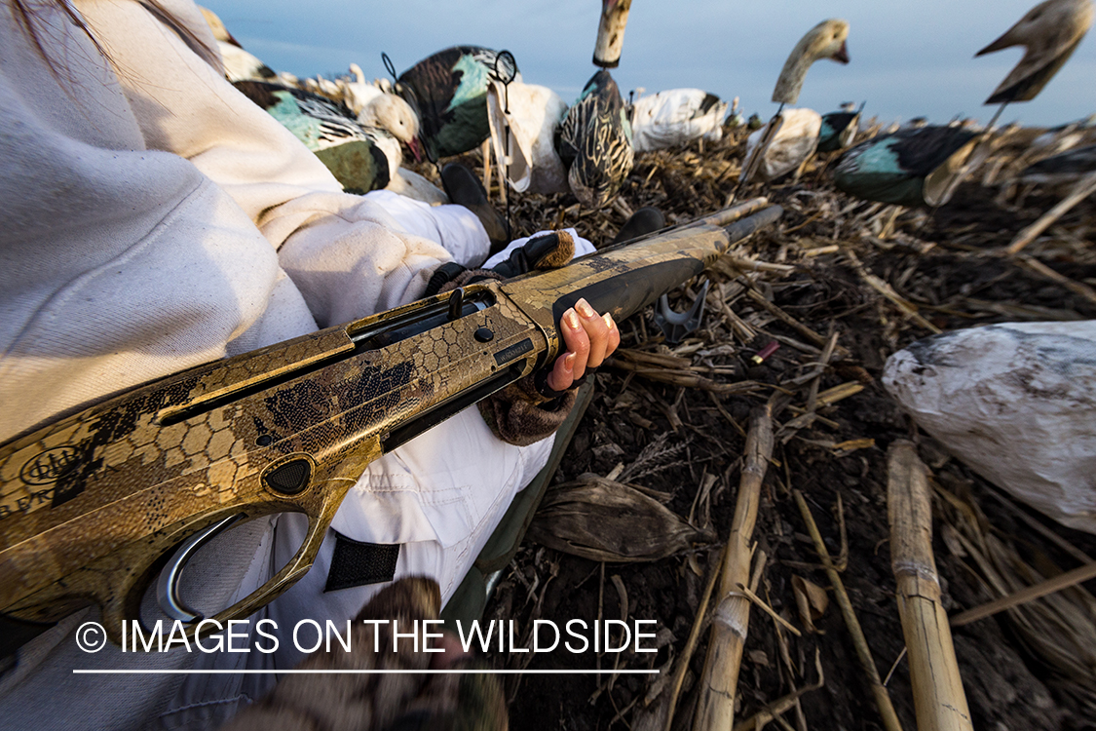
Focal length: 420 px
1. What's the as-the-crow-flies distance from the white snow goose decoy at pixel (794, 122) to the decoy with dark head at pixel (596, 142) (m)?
About 0.600m, straight-line.
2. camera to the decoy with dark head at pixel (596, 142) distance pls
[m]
Around 0.955m.
